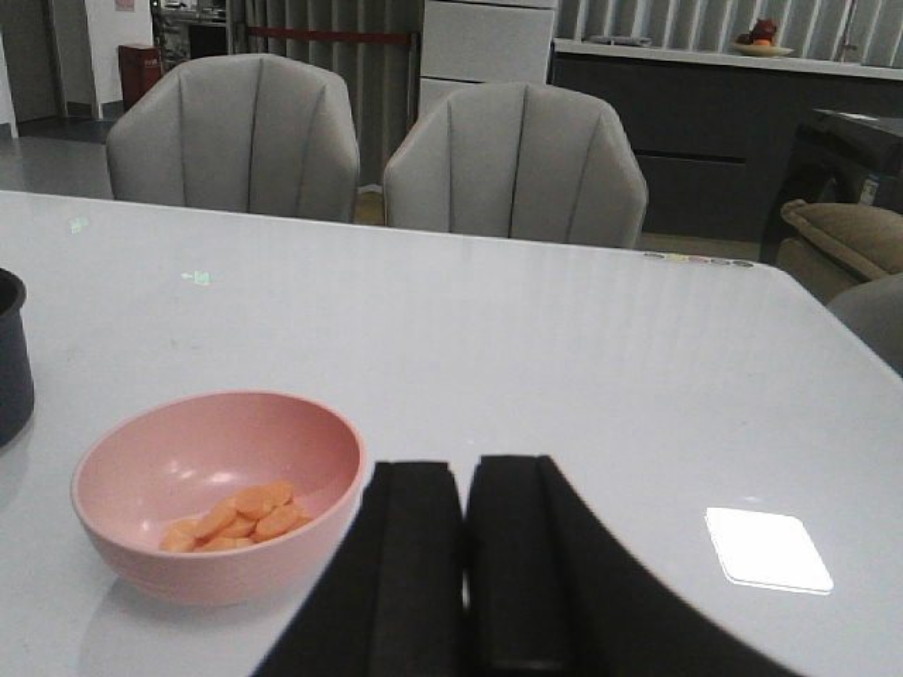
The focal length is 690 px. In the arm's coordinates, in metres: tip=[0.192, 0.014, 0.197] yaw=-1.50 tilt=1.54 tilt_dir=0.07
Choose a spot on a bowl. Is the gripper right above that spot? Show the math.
Bowl: at (179, 457)
Where the gripper would land: (465, 513)
Offset right in the picture ~ -0.147 m
Offset up in the picture ~ 0.222 m
Picture right, in the arm's axes = (cos(yaw), sin(yaw)) = (cos(-1.50), sin(-1.50)) = (0.071, -0.997)
Picture up, in the arm's axes = (-sin(yaw), cos(yaw)) = (0.997, 0.071)
Move = offset right * picture right + offset up * picture up = -0.147 * (0.071, -0.997) + 0.222 * (0.997, 0.071) = (0.211, 0.162) m
Target = tip + move = (0.192, 0.014) + (0.211, 0.162) = (0.403, 0.176) m
Length of the move = sqrt(0.211**2 + 0.162**2) = 0.266 m
Lined up (within 0.02 m)? 0.266 >= 0.02, so no
